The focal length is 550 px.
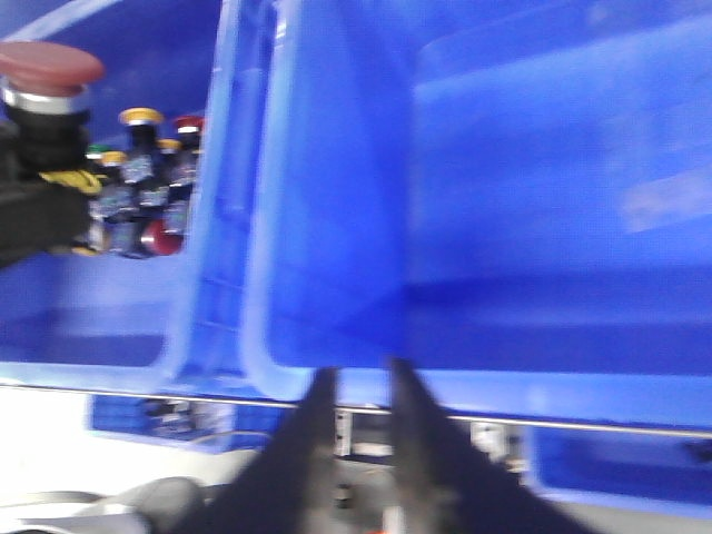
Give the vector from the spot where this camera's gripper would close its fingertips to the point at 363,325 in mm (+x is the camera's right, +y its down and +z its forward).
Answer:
(4, 15, 245)

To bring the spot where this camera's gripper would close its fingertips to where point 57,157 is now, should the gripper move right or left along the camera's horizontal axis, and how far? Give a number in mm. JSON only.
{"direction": "left", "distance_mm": 113}

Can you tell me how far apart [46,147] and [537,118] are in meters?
0.328

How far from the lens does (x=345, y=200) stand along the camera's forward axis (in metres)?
0.355

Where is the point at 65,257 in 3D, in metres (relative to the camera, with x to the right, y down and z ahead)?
(-0.351, 0.004, 0.675)

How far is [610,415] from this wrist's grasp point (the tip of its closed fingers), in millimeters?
115

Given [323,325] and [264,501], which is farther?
[323,325]

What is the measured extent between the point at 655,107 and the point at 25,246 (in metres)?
0.373

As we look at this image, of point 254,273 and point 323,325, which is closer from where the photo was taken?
point 254,273

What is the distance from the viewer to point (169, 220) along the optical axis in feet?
1.831

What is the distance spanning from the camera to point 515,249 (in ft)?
1.276

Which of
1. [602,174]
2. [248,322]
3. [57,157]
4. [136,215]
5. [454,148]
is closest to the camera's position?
[57,157]

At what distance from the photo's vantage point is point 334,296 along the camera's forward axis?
335mm

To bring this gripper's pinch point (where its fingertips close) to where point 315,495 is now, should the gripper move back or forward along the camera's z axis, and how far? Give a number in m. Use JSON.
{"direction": "back", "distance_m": 0.046}

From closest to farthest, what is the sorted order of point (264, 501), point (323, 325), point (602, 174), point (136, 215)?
point (264, 501) < point (323, 325) < point (602, 174) < point (136, 215)

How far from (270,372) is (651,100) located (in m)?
0.306

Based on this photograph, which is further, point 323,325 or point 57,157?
point 323,325

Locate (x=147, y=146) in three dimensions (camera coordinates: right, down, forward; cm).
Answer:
(-21.0, -11.1, 56.4)

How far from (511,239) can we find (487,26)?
0.183 meters

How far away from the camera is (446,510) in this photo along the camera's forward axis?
0.065 metres

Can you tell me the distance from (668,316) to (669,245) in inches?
1.76

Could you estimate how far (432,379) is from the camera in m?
0.229

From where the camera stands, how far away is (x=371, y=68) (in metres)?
0.402

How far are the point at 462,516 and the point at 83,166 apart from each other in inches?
7.93

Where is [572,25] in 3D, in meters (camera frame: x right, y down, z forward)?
(0.164, -0.171, 0.411)

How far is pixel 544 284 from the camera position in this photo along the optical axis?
14.67 inches

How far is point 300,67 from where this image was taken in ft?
1.069
